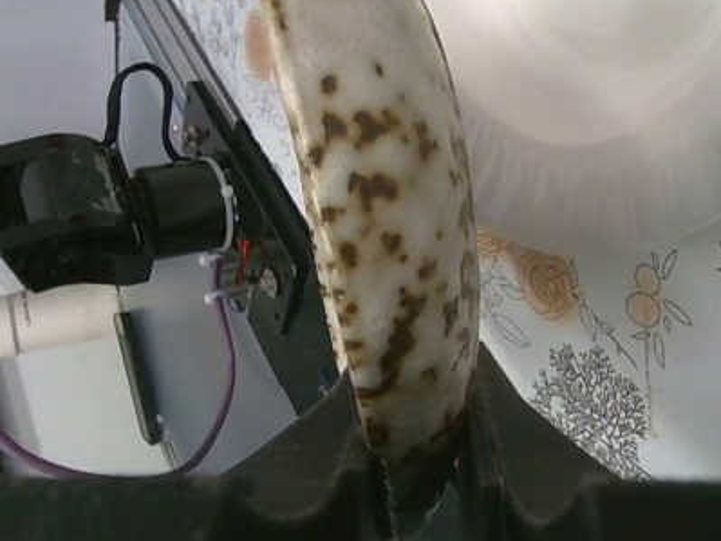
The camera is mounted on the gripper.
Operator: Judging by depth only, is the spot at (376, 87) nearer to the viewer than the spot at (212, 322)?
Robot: Yes
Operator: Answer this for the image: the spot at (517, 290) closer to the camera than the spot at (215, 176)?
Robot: Yes
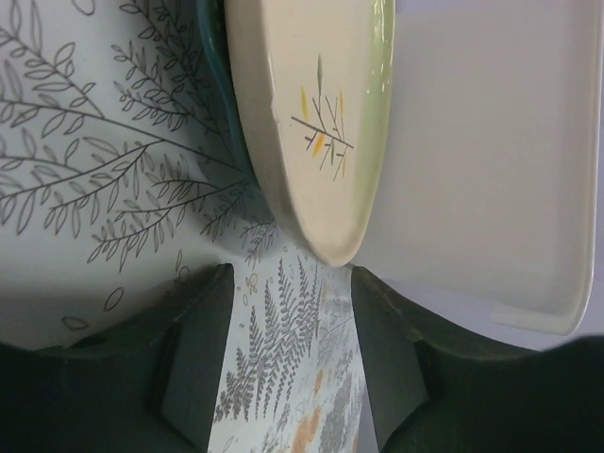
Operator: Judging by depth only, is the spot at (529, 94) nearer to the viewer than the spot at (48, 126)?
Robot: No
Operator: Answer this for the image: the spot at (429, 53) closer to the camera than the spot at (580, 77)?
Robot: No
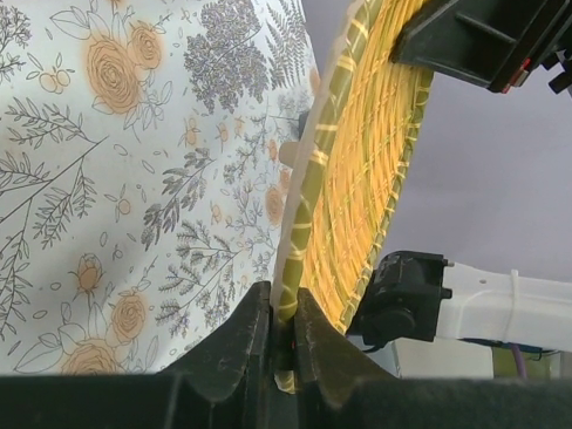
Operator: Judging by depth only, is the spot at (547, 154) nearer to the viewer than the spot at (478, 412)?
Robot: No
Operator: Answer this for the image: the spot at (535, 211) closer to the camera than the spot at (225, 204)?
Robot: No
